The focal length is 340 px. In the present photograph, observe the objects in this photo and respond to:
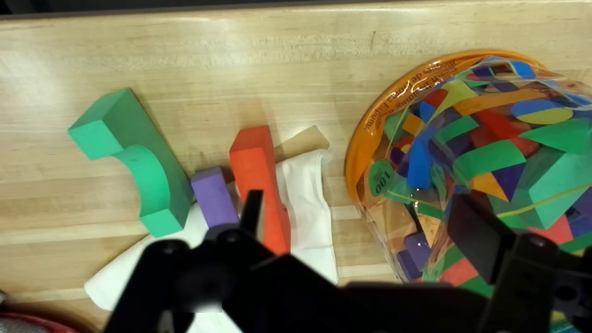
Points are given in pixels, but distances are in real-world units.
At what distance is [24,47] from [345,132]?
348 millimetres

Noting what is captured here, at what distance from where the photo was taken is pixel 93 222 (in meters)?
0.471

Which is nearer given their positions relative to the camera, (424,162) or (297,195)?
(424,162)

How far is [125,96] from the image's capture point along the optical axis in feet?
1.158

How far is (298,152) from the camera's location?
0.428 meters

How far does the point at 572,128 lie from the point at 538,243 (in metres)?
0.157

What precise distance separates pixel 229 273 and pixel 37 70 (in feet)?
1.223

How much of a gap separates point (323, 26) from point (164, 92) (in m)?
0.185

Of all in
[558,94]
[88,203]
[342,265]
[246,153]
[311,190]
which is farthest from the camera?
[342,265]

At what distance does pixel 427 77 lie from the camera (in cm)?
36.8

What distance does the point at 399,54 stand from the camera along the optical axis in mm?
368

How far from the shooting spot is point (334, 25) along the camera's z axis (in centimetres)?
34.7

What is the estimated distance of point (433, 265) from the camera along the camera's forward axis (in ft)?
0.881

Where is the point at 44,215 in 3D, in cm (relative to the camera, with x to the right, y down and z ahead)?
(-34.0, 6.6, 45.8)

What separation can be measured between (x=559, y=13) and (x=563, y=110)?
190 millimetres

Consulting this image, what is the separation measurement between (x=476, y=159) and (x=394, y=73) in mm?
168

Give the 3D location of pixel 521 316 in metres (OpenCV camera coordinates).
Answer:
(0.049, 0.033, 0.074)

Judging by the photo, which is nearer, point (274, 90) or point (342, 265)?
point (274, 90)

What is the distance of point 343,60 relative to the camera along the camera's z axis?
367 millimetres

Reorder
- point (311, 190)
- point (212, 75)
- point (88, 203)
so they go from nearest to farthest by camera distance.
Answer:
point (212, 75) < point (311, 190) < point (88, 203)

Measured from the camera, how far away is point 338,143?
16.71 inches

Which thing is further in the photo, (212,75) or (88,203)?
(88,203)

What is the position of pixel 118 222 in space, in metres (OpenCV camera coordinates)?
(-0.248, 0.078, 0.474)
